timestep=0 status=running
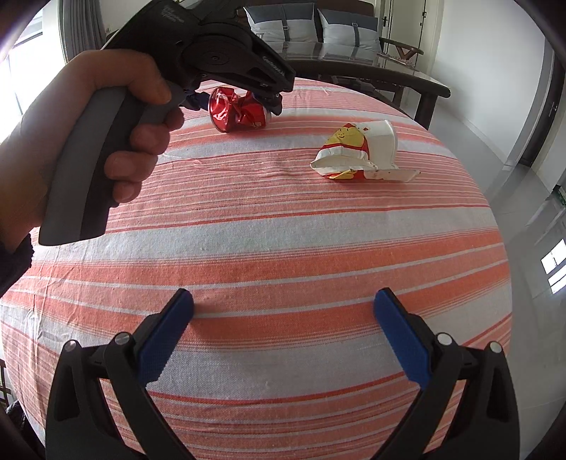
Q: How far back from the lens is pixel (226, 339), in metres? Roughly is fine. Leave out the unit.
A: 0.10
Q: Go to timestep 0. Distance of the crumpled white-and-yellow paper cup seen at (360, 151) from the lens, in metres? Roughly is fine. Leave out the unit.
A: 0.17
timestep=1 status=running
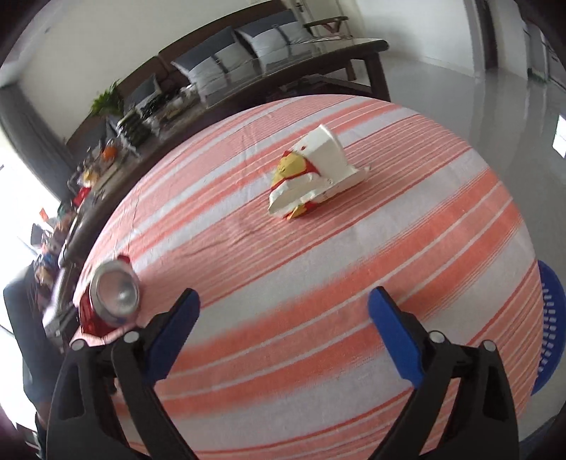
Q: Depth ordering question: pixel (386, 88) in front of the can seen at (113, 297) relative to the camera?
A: nope
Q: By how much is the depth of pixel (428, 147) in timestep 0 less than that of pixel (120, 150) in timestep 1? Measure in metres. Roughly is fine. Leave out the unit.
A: 0.39
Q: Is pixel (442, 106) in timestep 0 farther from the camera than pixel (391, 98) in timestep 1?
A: yep
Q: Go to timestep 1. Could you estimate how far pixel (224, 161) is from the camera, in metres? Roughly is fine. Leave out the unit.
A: 0.28
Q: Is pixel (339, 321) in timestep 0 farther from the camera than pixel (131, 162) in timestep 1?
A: nope
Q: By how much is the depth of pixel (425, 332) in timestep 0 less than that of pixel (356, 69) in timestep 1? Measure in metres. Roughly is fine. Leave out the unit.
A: 1.52
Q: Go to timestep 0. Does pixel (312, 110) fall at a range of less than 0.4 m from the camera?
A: yep
